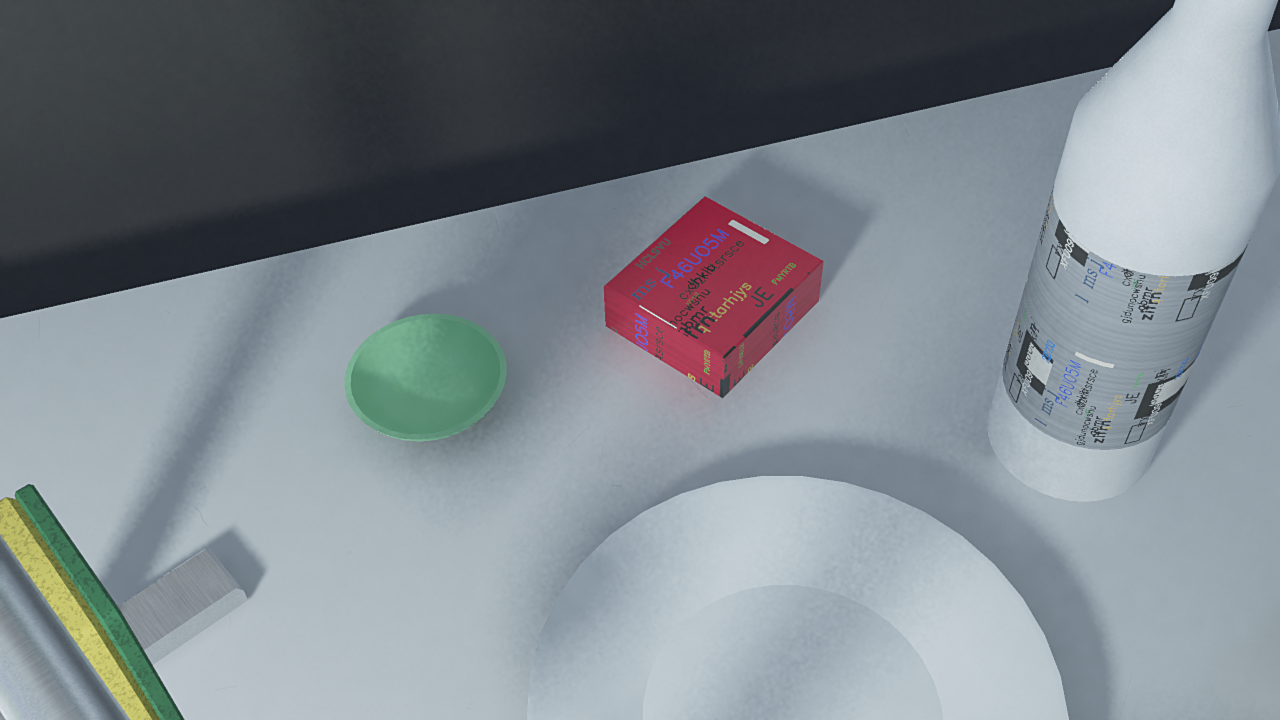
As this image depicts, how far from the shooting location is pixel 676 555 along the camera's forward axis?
617mm

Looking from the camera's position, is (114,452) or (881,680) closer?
(881,680)

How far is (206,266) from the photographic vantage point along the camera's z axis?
2.899 ft

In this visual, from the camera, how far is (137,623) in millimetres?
601

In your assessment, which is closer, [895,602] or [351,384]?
[895,602]

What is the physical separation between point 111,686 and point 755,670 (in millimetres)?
274

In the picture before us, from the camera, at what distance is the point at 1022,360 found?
613 millimetres

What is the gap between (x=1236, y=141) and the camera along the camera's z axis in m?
0.494

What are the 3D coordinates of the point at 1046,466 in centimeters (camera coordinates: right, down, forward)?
(18.2, 4.8, 63.6)

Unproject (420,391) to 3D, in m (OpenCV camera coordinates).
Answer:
(-0.106, 0.015, 0.688)

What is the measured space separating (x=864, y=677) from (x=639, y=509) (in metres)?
0.127

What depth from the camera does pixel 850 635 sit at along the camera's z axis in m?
0.601

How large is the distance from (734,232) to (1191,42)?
27.6cm

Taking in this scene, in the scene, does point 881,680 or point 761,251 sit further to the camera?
point 761,251

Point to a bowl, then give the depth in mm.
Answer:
[425, 377], 694 mm

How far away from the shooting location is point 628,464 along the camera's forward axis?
2.178 ft

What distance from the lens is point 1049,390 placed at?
1.979 ft

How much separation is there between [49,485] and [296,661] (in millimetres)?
158
